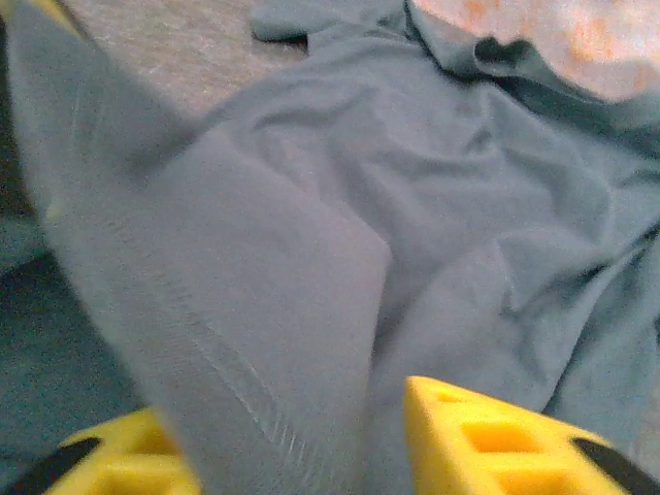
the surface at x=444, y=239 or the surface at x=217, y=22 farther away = surface at x=217, y=22
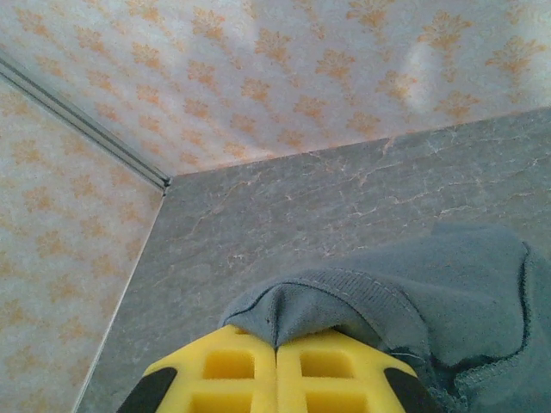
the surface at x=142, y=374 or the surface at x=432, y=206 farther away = surface at x=142, y=374
